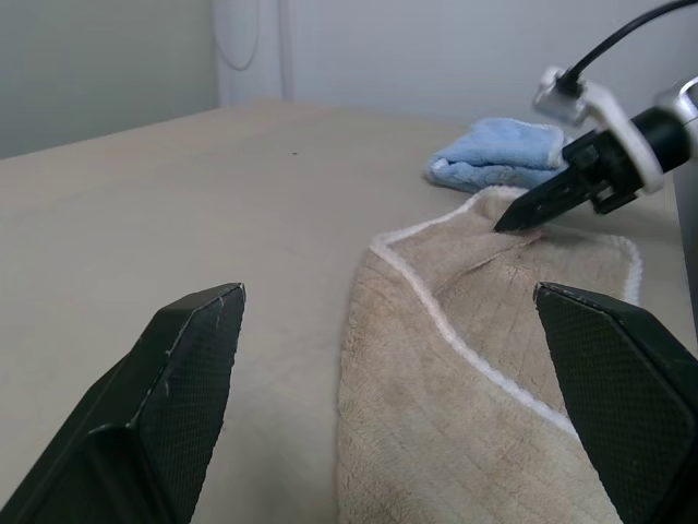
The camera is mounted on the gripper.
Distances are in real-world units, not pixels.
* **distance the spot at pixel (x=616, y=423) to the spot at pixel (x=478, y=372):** 164 mm
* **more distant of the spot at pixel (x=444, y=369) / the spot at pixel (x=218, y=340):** The spot at pixel (x=444, y=369)
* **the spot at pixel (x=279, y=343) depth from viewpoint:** 262 mm
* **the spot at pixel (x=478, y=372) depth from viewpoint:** 231 mm
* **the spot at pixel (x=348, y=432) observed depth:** 201 mm
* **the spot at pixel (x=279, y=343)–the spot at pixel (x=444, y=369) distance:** 98 mm
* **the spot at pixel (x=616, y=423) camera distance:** 72 mm
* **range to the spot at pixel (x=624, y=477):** 70 mm
